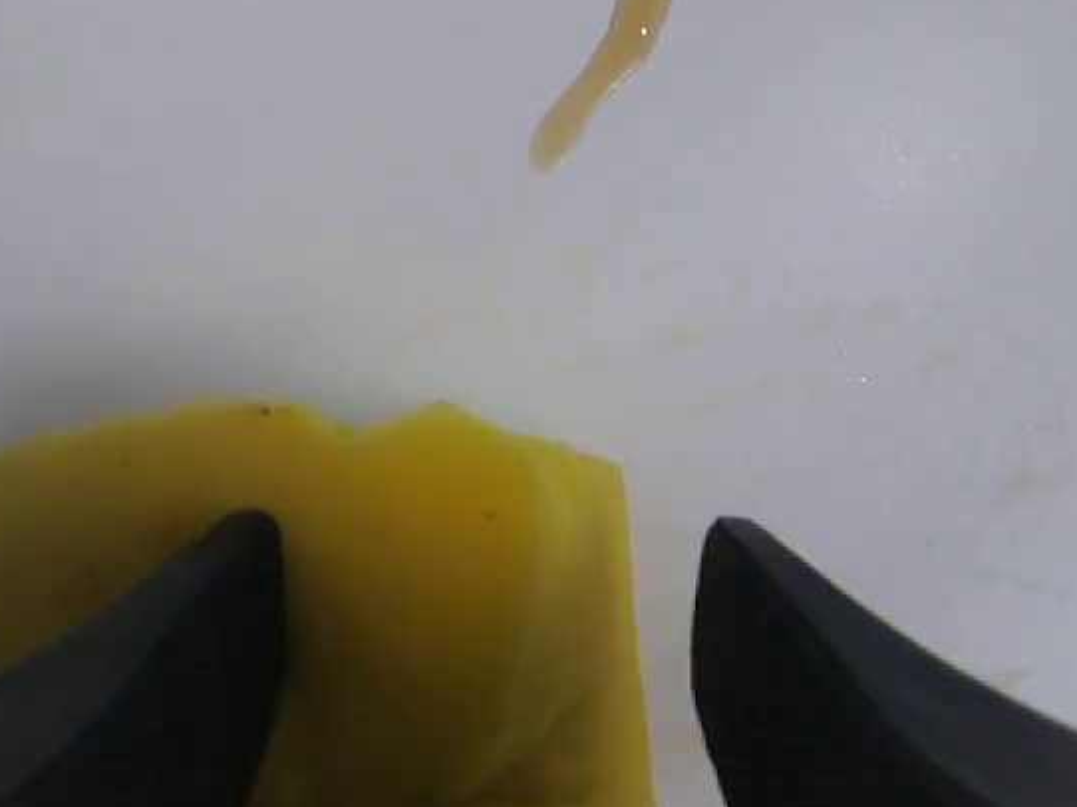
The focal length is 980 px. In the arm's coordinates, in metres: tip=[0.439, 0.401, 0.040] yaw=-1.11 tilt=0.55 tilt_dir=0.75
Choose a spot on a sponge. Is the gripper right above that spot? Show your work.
Sponge: pixel (422, 503)
Going straight down, the gripper lands at: (491, 639)
Offset right in the picture ≈ -0.009 m
Offset up in the picture ≈ 0.017 m
Picture right, in the arm's axes = (cos(yaw), sin(yaw)) = (cos(-1.11), sin(-1.11)) = (0.445, -0.896)
Picture up, in the arm's axes = (-sin(yaw), cos(yaw)) = (0.896, 0.445)
Move = offset right × picture right + offset up × picture up = -0.009 × (0.445, -0.896) + 0.017 × (0.896, 0.445) = (0.011, 0.016) m
Target = tip + move = (0.439, 0.401) + (0.011, 0.016) = (0.450, 0.417) m
Length of the move = √(0.011² + 0.016²) = 0.019 m
Lined up (within 0.02 m)? 0.019 < 0.02, so yes
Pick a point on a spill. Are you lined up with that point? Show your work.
Spill: pixel (601, 72)
Going straight down, the gripper lands at: (491, 639)
Offset right in the picture ≈ 0.011 m
Offset up in the picture ≈ 0.101 m
Picture right, in the arm's axes = (cos(yaw), sin(yaw)) = (cos(-1.11), sin(-1.11)) = (0.445, -0.896)
Picture up, in the arm's axes = (-sin(yaw), cos(yaw)) = (0.896, 0.445)
Move = offset right × picture right + offset up × picture up = 0.011 × (0.445, -0.896) + 0.101 × (0.896, 0.445) = (0.095, 0.035) m
Target = tip + move = (0.439, 0.401) + (0.095, 0.035) = (0.534, 0.436) m
Length of the move = √(0.095² + 0.035²) = 0.101 m
Lined up (within 0.02 m)? 0.101 ≥ 0.02, so no
